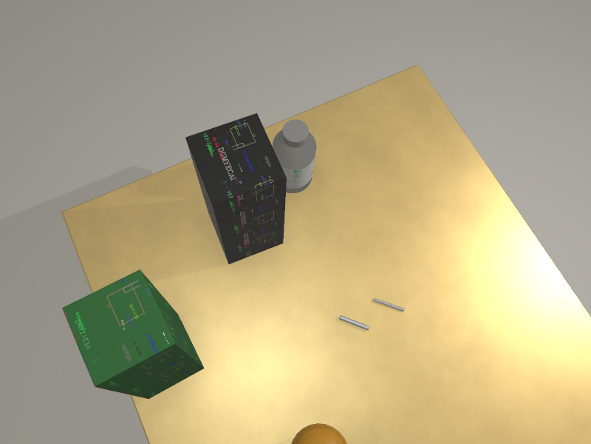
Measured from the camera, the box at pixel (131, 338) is 440 millimeters away.
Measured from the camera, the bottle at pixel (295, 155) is 626 millimeters away.
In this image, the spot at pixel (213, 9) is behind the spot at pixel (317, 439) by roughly 1052 millimeters.
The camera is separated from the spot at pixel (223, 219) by 533 millimeters.
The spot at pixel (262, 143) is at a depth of 516 millimeters.
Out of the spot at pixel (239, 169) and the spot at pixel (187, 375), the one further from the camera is the spot at pixel (187, 375).
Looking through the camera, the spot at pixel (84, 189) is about 1382 millimeters away.
